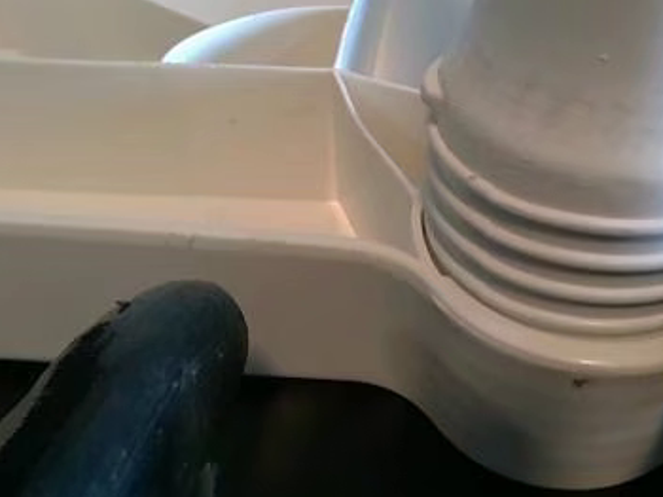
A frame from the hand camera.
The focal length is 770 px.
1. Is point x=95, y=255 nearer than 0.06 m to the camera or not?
No.
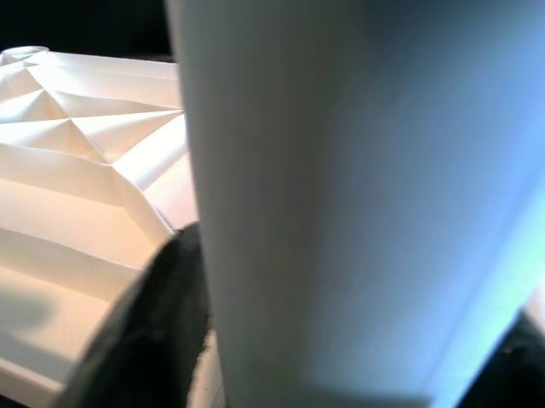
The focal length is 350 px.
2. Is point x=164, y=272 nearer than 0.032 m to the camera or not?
No.
